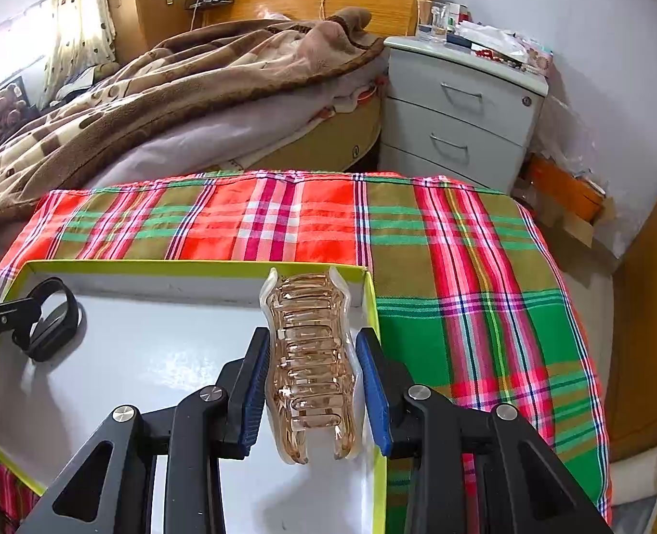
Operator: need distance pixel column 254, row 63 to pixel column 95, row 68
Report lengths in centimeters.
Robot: Around 180.8 centimeters.
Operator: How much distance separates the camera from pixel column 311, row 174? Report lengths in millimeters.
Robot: 253 millimeters, roughly.
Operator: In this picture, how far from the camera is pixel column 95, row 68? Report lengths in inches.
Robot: About 50.5 inches from the camera.
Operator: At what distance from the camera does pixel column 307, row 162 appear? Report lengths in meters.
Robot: It's roughly 0.639 meters from the lens.
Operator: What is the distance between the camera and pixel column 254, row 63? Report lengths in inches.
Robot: I'd estimate 27.9 inches.
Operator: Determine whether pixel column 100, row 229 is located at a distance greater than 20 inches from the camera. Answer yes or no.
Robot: No
